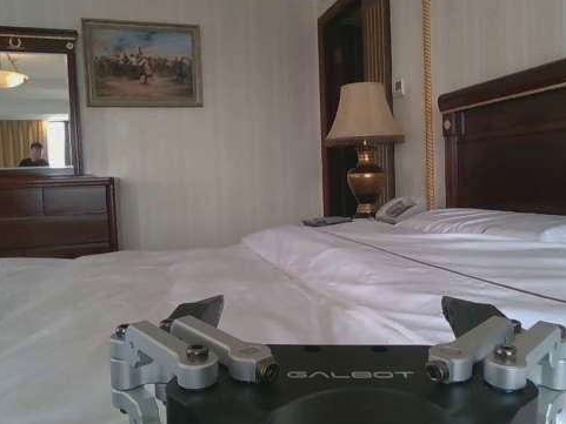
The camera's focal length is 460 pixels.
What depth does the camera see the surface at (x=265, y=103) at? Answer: 364 cm from the camera.
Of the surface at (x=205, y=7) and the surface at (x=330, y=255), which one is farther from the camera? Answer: the surface at (x=205, y=7)
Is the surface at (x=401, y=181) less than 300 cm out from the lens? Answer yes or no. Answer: Yes.
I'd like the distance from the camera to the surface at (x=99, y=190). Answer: 292 cm, roughly.
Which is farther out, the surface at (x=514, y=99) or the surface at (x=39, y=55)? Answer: The surface at (x=39, y=55) is the more distant one.
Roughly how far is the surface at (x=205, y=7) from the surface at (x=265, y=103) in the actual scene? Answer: My estimate is 84 cm.
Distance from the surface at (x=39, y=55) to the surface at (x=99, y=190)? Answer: 108 cm or so.
